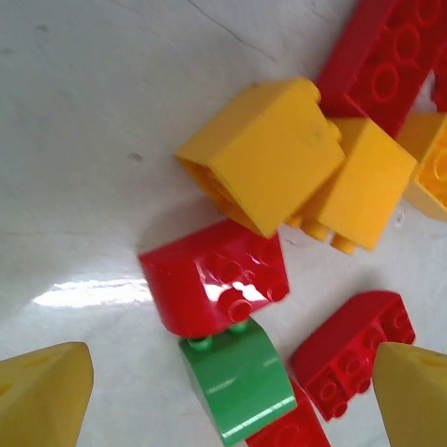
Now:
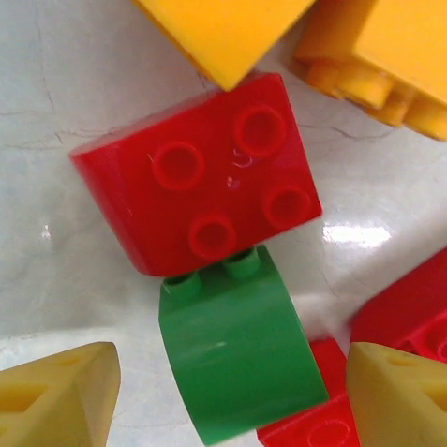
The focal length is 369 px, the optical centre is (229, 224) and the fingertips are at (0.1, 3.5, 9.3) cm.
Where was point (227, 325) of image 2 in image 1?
[235, 366]
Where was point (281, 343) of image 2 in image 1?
[268, 374]
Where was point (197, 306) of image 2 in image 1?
[214, 355]
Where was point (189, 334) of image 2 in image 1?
[213, 374]
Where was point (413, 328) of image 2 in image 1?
[331, 357]
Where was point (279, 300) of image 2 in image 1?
[265, 347]
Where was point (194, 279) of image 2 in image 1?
[209, 337]
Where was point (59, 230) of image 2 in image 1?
[119, 308]
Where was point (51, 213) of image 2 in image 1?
[116, 296]
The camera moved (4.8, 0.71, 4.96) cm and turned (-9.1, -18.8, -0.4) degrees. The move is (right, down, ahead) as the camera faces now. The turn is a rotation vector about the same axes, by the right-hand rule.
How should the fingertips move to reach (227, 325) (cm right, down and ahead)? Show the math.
In image 1: (235, 366)
Lens distortion: small
With the camera's turn undone = (235, 366) rotated by (9.1, 18.8, 0.4) degrees = (357, 308)
Disparity in x = 357 - 227 = 130 px
Pixels from centre = 357 - 229 = 128 px
Depth = (focal length * move right - pixels from centre * move ahead) / disparity = (369 * 4.8 - 128 * 4.96) / 130 = (1771.2 - 634.88) / 130 = 1136.32 / 130 = 8.7 cm
Right of the camera = (x - centre x) * depth / focal length = (227 - 229) * 8.7 / 369 = 0.0 cm
Down from the camera = (y - centre y) * depth / focal length = (325 - 224) * 8.7 / 369 = 2.4 cm
Offset = (right, down, depth) - fingertips = (0.0, 2.4, 8.7) - (0.1, 3.5, 9.3) = (-0.1, -1.1, -0.6) cm
Is that point where the fingertips would close? maybe
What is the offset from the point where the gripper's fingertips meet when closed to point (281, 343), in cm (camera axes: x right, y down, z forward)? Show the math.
In image 1: (268, 374)
Lens distortion: small
With the camera's turn undone = (268, 374) rotated by (9.1, 18.8, 0.4) degrees = (393, 320)
Disparity in x = 393 - 281 = 112 px
Pixels from centre = 393 - 229 = 164 px
Depth = (focal length * move right - pixels from centre * move ahead) / disparity = (369 * 4.8 - 164 * 4.96) / 112 = (1771.2 - 813.44) / 112 = 957.76 / 112 = 8.6 cm
Right of the camera = (x - centre x) * depth / focal length = (281 - 229) * 8.6 / 369 = 1.2 cm
Down from the camera = (y - centre y) * depth / focal length = (343 - 224) * 8.6 / 369 = 2.8 cm
Offset = (right, down, depth) - fingertips = (1.2, 2.8, 8.6) - (0.1, 3.5, 9.3) = (1.1, -0.7, -0.7) cm
Is that point where the fingertips would close? yes
